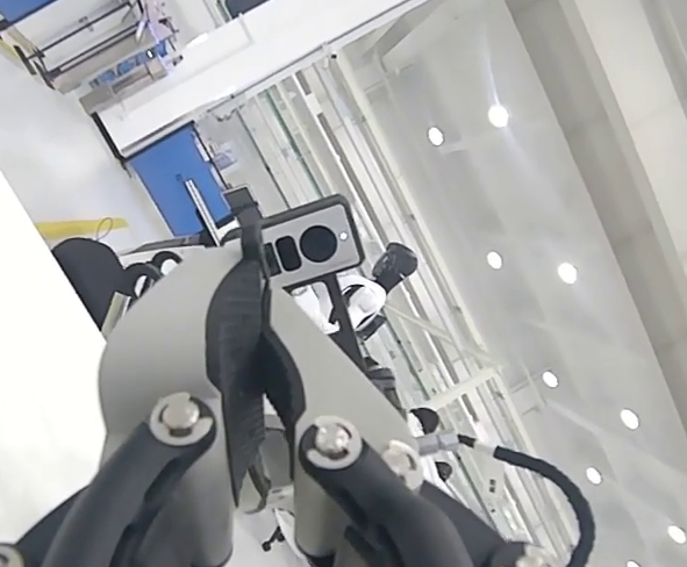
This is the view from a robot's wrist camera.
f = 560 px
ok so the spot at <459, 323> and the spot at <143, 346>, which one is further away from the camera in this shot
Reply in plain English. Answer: Between the spot at <459, 323> and the spot at <143, 346>, the more distant from the lens is the spot at <459, 323>.
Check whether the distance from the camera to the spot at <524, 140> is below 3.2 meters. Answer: No
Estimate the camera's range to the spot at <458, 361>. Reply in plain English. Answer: In this image, the depth of the spot at <458, 361> is roughly 6.30 meters.
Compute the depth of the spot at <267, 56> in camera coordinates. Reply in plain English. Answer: In this image, the depth of the spot at <267, 56> is roughly 3.93 meters.
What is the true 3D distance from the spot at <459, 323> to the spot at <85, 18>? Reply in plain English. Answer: In the real scene, the spot at <459, 323> and the spot at <85, 18> are separated by 4.60 meters, point to point.
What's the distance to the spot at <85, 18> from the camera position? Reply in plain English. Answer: From the lens, the spot at <85, 18> is about 3.95 meters away.
